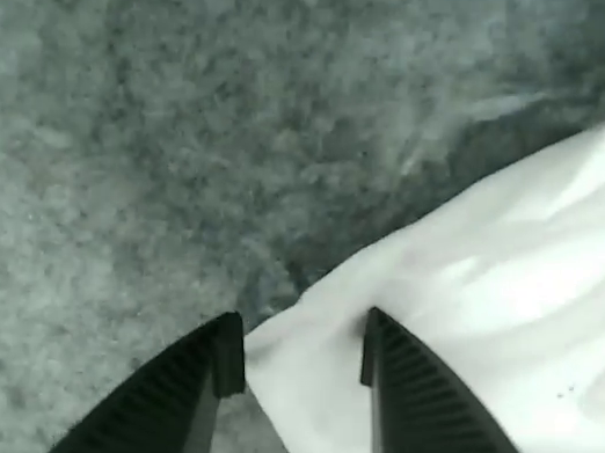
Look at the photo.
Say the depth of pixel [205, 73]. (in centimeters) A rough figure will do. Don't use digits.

twelve centimetres

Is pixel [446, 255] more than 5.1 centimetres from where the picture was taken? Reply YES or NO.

YES

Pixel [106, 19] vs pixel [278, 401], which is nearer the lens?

pixel [106, 19]

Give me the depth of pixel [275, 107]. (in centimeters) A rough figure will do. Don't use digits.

twelve centimetres

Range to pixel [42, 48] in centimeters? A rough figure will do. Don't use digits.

eleven centimetres

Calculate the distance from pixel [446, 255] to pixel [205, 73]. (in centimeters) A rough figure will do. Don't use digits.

seven centimetres

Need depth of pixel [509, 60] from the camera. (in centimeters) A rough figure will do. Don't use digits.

twelve centimetres

